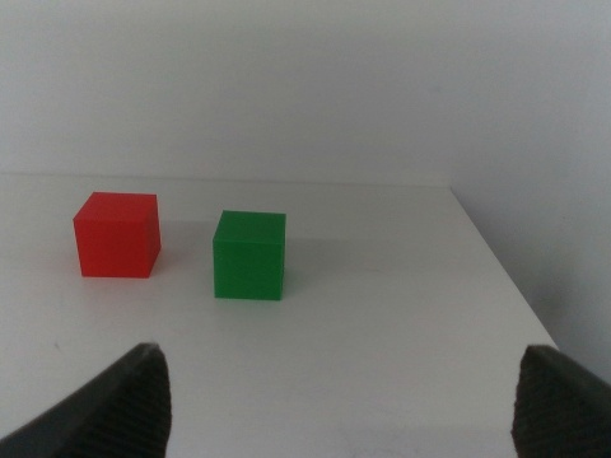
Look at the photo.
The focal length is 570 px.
What's the z-distance of the red cube @ x=117, y=234 from the camera? Roughly is fine.

Estimated at 44 centimeters.

Tell me the distance from the viewpoint to the spot at pixel x=583, y=429. Roughly is fine.

Somewhere near 9 centimeters.

From this vantage point, how far off is the spot at pixel x=1, y=167? Roughly is fine.

About 62 centimeters from the camera.

